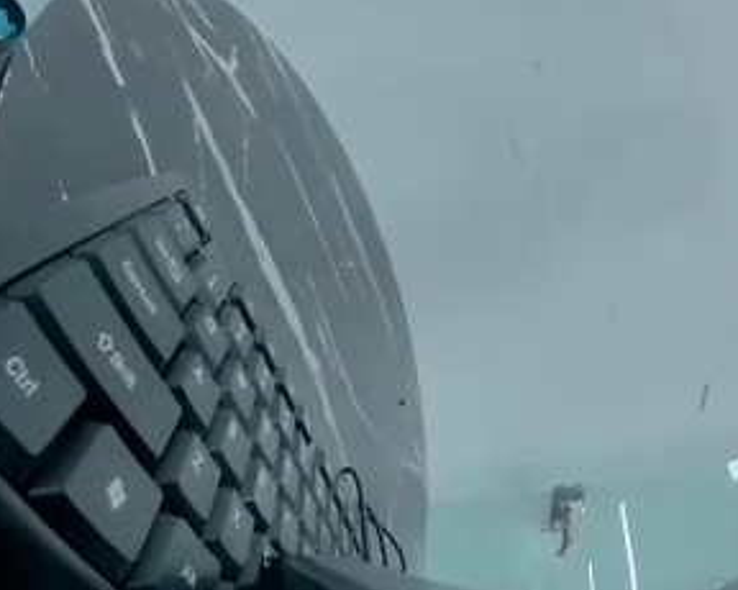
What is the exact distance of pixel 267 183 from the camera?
287 millimetres

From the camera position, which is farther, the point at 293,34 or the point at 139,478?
the point at 293,34

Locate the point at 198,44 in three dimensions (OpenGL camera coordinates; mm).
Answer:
(-105, 190, -253)

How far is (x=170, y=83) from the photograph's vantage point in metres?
0.20

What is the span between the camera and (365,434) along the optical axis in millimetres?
367

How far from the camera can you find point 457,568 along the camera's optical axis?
105.6cm

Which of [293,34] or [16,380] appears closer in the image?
[16,380]

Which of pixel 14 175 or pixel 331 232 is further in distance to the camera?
pixel 331 232

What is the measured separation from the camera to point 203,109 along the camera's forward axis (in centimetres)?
22.5

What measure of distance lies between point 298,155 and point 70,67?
0.936 feet

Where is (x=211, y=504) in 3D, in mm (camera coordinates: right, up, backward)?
(-30, -44, -69)

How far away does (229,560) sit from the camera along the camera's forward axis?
0.07m

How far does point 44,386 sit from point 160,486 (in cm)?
3.0

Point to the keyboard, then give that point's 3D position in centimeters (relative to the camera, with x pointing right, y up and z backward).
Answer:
(119,409), at (-4.2, -2.0, -5.6)

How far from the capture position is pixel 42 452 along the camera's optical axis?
3.8 centimetres

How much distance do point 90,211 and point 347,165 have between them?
0.62m

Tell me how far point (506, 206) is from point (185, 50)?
2.135 feet

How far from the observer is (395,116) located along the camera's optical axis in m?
0.71
